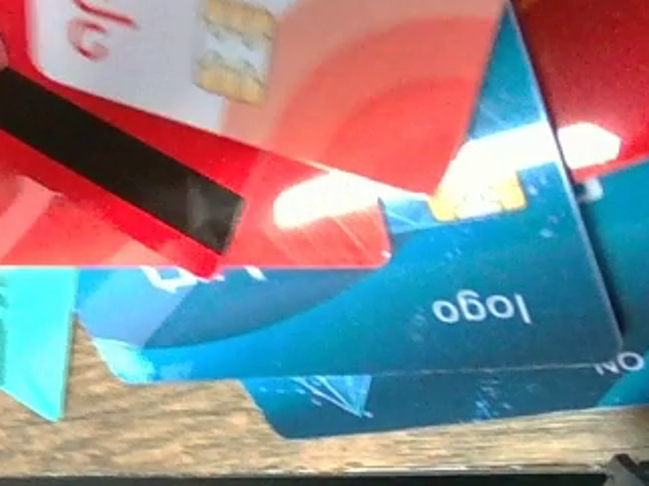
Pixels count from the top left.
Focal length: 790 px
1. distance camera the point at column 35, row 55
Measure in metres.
0.099 metres
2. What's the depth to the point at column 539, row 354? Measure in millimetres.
100 millimetres
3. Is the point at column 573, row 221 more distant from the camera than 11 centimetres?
No
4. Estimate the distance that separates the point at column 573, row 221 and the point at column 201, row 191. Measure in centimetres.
4.6 centimetres
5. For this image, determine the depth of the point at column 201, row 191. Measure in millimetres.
103 millimetres
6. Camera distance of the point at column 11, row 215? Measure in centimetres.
12.2 centimetres
